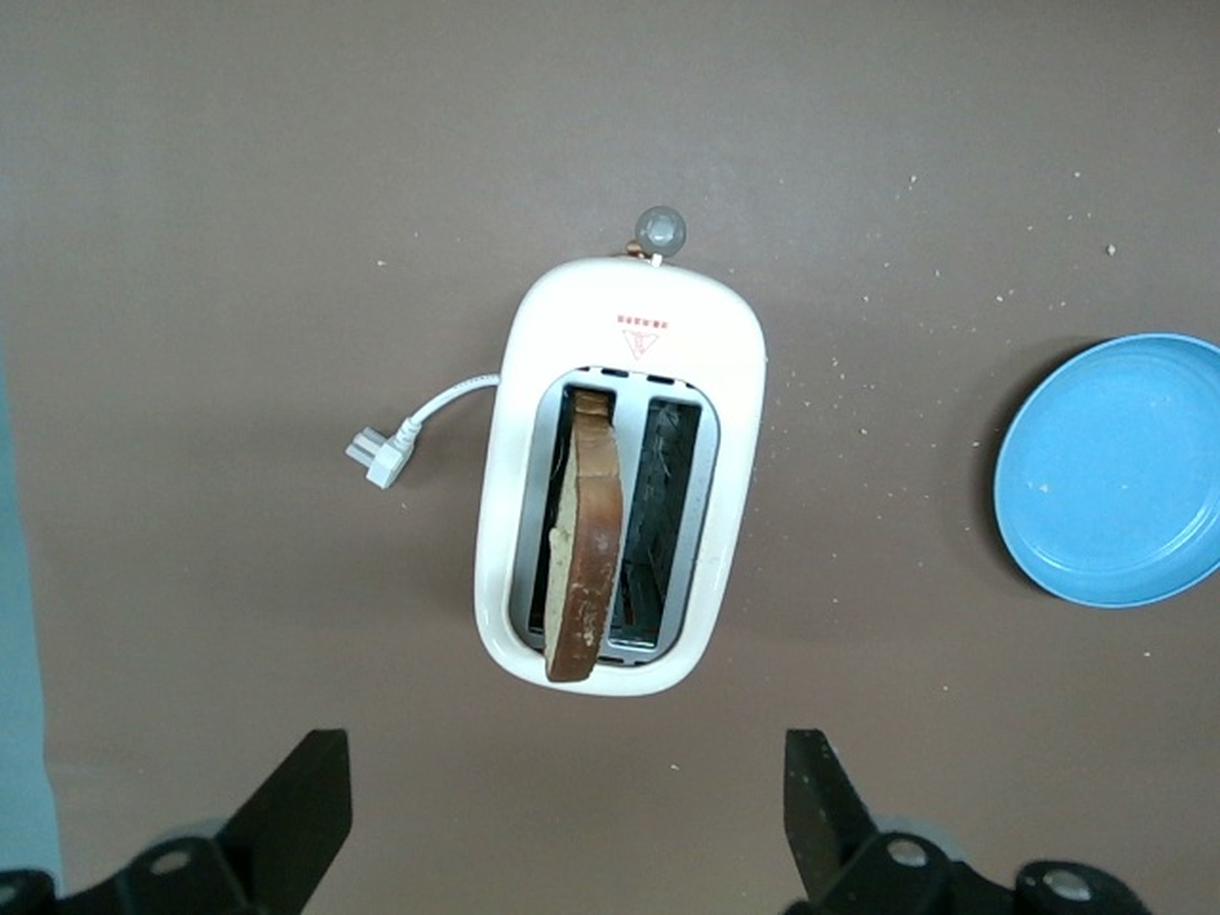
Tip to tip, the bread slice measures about 138 millimetres.
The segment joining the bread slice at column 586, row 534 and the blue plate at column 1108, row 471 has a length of 441 millimetres.
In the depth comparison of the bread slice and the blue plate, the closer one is the bread slice.
